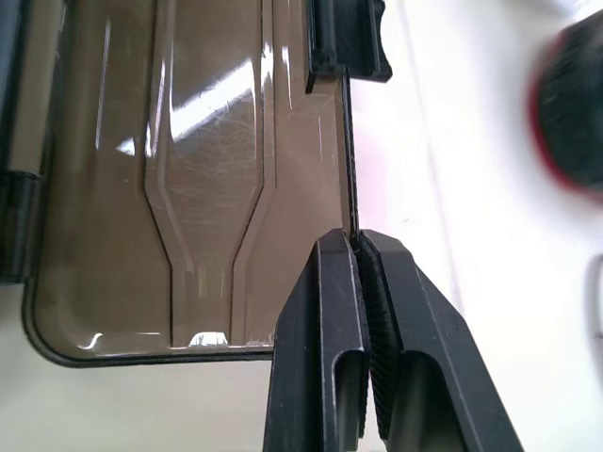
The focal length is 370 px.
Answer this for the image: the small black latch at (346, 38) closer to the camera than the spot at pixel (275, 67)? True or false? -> True
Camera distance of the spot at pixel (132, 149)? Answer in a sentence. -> Measured from the camera, the spot at pixel (132, 149) is 4.6in away.
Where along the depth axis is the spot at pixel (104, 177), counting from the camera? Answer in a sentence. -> The distance between the lens and the spot at pixel (104, 177) is 4.5in.
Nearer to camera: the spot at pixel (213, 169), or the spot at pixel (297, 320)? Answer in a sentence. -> Looking at the spot at pixel (213, 169) and the spot at pixel (297, 320), the camera sits closer to the spot at pixel (297, 320).
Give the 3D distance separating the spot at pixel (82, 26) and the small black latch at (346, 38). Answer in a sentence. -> The vector from the spot at pixel (82, 26) to the small black latch at (346, 38) has a length of 3.4in.
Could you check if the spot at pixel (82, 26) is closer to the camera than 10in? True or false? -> True
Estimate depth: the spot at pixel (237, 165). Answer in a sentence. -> The spot at pixel (237, 165) has a depth from the camera of 4.8in.
